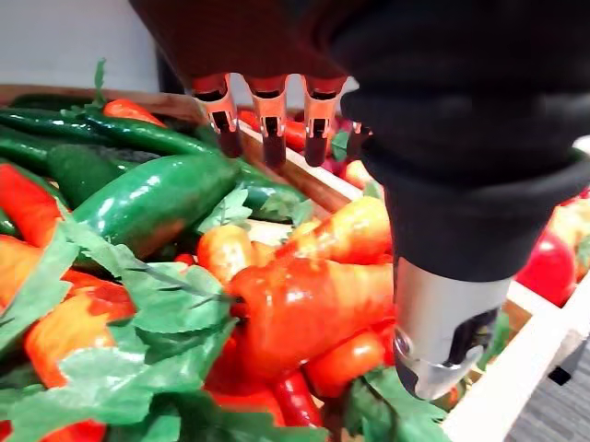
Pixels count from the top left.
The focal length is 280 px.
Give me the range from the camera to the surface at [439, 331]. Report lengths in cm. 7.6 cm
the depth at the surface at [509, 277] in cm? 6.7 cm
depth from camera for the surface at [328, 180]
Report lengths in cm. 26.0 cm
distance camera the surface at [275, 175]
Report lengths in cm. 31.5 cm
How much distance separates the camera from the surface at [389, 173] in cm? 6.2 cm
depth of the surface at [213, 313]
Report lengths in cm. 9.2 cm
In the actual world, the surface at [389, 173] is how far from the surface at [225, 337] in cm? 6.8 cm
